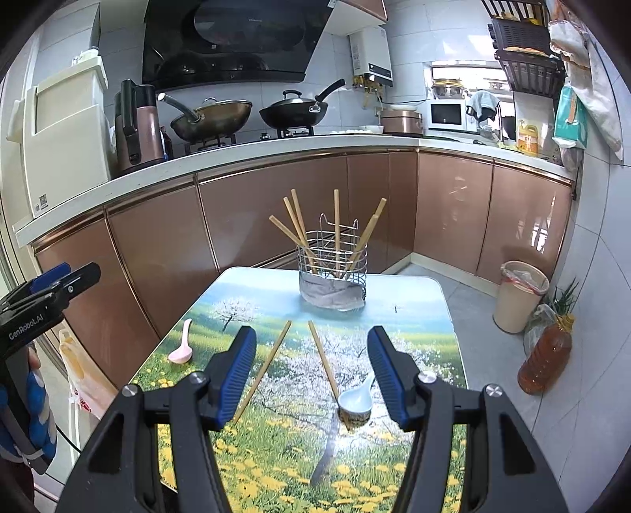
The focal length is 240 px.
Along the depth axis, the landscape-printed folding table at pixel (394, 292) lies beyond the white ceramic soup spoon at pixel (357, 400) by 0.235 meters.
Point (350, 72) appears at a camera distance of 1.325 meters.
Relative to the camera, point (404, 279) sits at a depth of 0.577 meters.
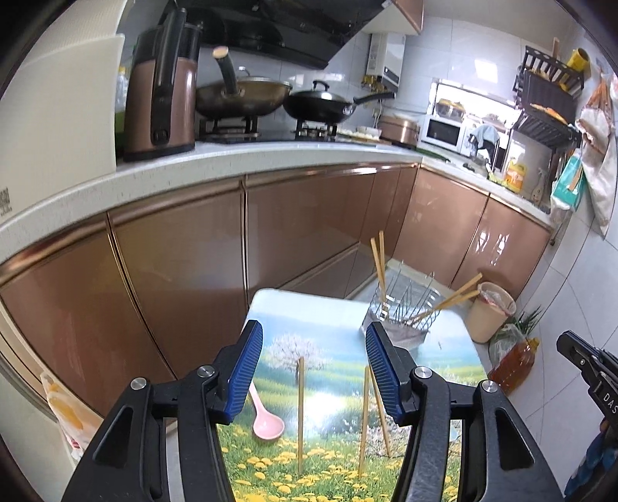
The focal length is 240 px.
The bin at pixel (491, 313) appears at a camera distance of 0.979 meters.
Relative to the camera, the small table at pixel (309, 320) sits at a depth of 0.544 meters.
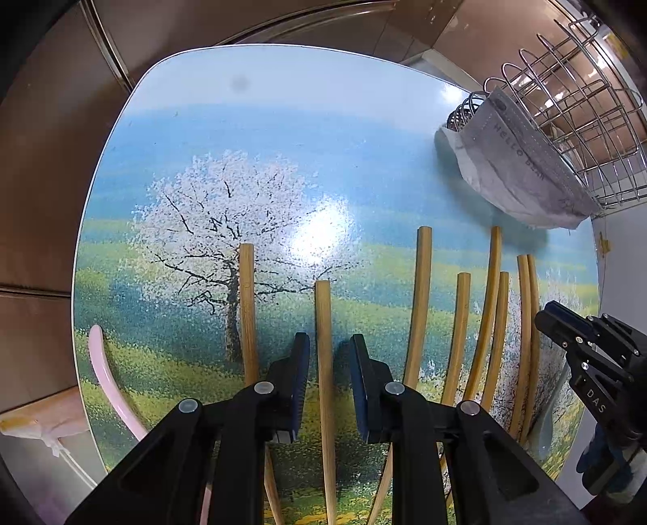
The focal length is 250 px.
Point (428, 347) appears at a camera distance of 0.141 meters.
Relative to the camera, point (145, 112) sits at a depth of 0.121 meters.
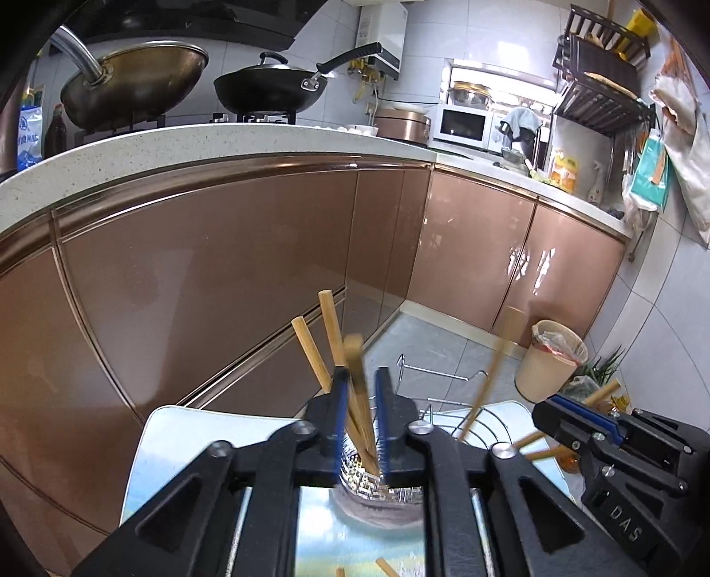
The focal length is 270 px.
Point (573, 288) appears at a camera distance of 0.892 meters.
Relative to the camera, point (510, 149) sits at a depth of 1.080 meters.
